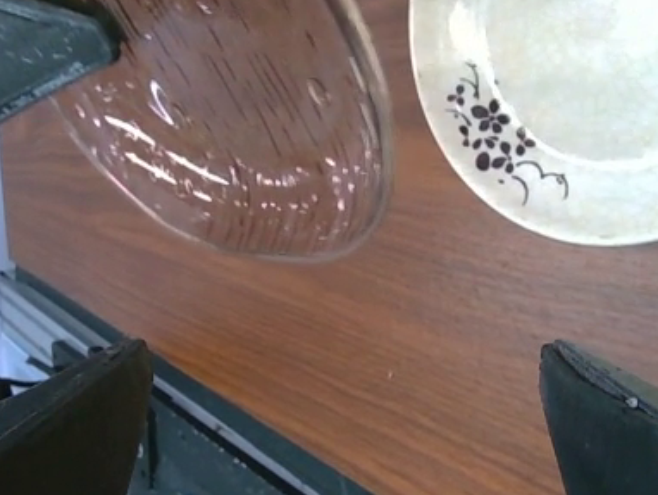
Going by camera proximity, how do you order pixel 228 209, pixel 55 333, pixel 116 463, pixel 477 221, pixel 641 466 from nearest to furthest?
pixel 641 466 < pixel 116 463 < pixel 228 209 < pixel 477 221 < pixel 55 333

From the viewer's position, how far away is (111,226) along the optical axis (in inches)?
21.79

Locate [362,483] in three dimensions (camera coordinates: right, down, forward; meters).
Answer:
(0.018, 0.126, 0.357)

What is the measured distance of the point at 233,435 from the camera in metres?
0.46

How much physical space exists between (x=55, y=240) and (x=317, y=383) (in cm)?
38.8

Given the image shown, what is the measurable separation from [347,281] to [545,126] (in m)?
0.14

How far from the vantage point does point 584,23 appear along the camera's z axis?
0.722 ft

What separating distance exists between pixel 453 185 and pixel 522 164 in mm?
45

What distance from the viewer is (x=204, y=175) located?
19.5 cm

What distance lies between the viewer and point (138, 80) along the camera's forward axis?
203mm

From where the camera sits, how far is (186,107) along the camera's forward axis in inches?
7.49

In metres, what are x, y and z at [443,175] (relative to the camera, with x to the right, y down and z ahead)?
(0.049, -0.031, 0.288)

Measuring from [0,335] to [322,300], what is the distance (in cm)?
62.3

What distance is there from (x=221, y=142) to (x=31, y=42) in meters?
0.07

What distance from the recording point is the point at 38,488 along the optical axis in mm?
97

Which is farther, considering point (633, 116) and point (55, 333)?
point (55, 333)

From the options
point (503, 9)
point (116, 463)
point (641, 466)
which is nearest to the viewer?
point (641, 466)

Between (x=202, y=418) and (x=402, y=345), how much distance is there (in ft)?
0.72

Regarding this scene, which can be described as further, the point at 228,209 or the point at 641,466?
the point at 228,209

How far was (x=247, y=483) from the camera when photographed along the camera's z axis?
1.452ft

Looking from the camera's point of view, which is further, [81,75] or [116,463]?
[81,75]

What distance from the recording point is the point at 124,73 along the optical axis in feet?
0.68

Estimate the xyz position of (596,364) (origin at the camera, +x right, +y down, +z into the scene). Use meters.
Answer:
(0.048, 0.021, 0.119)
